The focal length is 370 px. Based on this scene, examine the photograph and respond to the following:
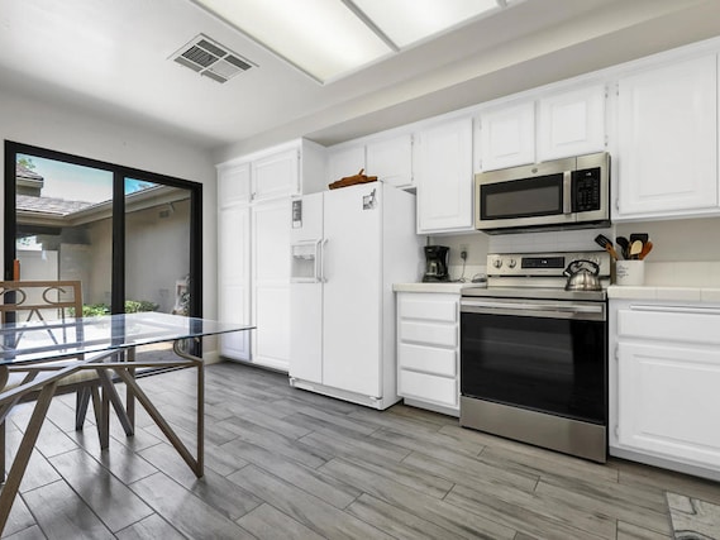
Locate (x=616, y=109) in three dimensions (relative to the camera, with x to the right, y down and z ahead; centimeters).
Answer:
(155, -97, 225)

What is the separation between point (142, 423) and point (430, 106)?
3030mm

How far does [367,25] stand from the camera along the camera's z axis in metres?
2.08

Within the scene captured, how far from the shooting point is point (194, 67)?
2.54m

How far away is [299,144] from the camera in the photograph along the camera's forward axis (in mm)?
3439

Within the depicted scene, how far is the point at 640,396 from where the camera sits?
194 cm

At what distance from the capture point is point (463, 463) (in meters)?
1.99

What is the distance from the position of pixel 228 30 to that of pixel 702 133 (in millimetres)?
2701

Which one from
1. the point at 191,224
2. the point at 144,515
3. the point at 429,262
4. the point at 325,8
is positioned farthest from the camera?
the point at 191,224

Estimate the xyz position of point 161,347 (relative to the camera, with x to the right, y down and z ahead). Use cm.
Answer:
(-230, 89, 424)

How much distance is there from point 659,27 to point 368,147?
6.74 feet

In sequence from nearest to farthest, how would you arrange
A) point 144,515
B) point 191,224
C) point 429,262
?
point 144,515
point 429,262
point 191,224

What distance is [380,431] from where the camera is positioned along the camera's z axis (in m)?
2.38

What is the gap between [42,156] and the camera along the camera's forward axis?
9.97 feet

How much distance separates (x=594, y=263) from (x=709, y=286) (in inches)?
23.9

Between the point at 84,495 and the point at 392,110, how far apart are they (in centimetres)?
294

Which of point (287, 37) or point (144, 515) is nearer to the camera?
point (144, 515)

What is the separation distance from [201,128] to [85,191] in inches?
48.2

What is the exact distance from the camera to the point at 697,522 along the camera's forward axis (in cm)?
152

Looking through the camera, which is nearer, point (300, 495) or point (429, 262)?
point (300, 495)

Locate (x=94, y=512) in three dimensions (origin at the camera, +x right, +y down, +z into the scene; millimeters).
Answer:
(-1126, 1029, 1549)

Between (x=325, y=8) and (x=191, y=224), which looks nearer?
(x=325, y=8)

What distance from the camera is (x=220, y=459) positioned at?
2004 millimetres
